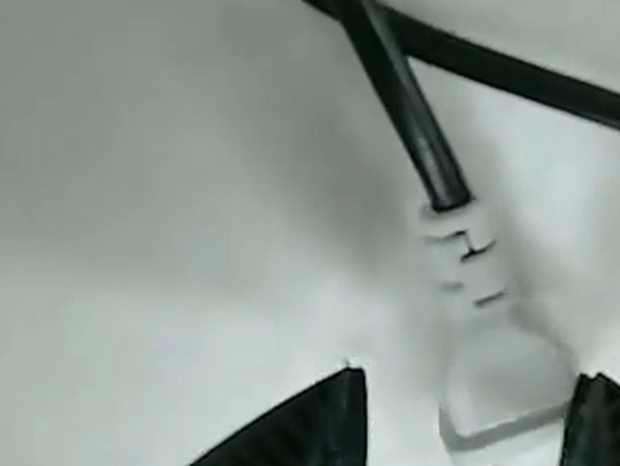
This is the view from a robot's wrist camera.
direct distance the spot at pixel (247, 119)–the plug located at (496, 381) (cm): 5.1
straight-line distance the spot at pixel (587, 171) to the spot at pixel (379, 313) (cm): 3.7
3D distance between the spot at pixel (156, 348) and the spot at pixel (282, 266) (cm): 2.6
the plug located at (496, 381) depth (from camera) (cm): 12.4
